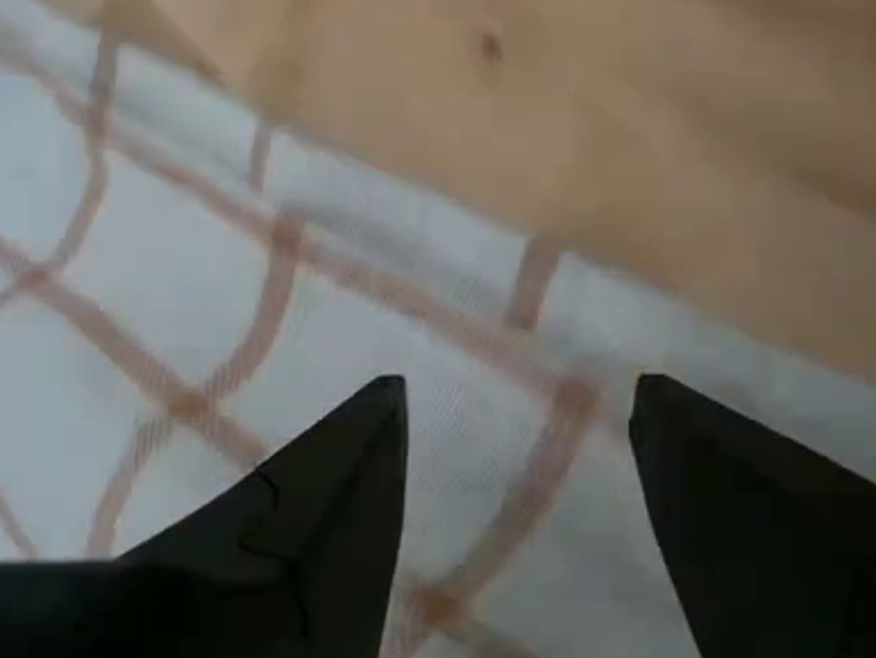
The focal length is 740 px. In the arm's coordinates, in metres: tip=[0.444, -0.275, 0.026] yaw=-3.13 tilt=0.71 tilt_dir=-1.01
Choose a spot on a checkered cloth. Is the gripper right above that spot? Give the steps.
Checkered cloth: pixel (85, 282)
Where the gripper would land: (578, 419)
Error right in the image: about -0.130 m
Error up in the image: about 0.038 m
Image right, in the arm's axes = (cos(yaw), sin(yaw)) = (cos(-3.13), sin(-3.13)) = (-1.000, -0.012)
Image up, in the arm's axes = (-sin(yaw), cos(yaw)) = (0.012, -1.000)
Move = error right * image right + error up * image up = -0.130 * (-1.000, -0.012) + 0.038 * (0.012, -1.000) = (0.130, -0.036) m
New position = tip + move = (0.444, -0.275) + (0.130, -0.036) = (0.574, -0.311) m
Distance to move = sqrt(0.130^2 + (-0.036)^2) = 0.135 m
Lined up (within 0.02 m)? 0.135 >= 0.02, so no
